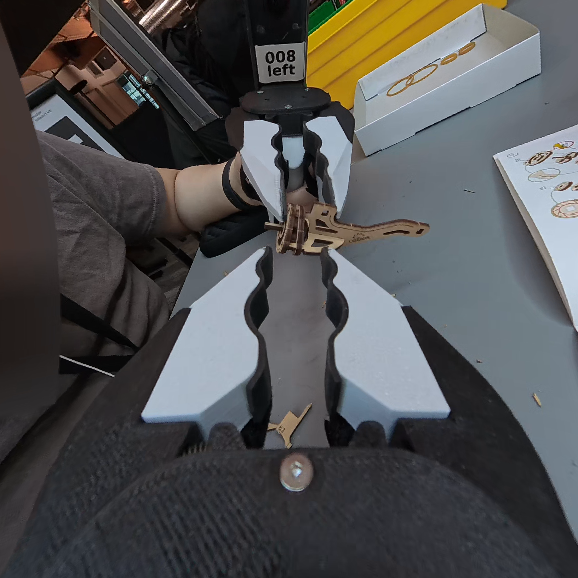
Work out how far pixel (160, 152) is from the camera's viewpoint.
=> 124.0 cm.
From the camera, how far is pixel (527, 15)?
=> 31.1 cm.
Compared with pixel (139, 145), is pixel (201, 204) closer to the camera?
=> Yes.
Compare pixel (364, 209) with pixel (528, 244): which one is closer to the camera?
=> Pixel (528, 244).
Report the depth value at pixel (378, 257).
=> 21.9 cm.
Report the point-to-point distance between pixel (527, 15) and pixel (139, 145).
=> 135.4 cm.
What is the Euclidean distance between pixel (160, 152) and pixel (364, 209)?
=> 127.3 cm.
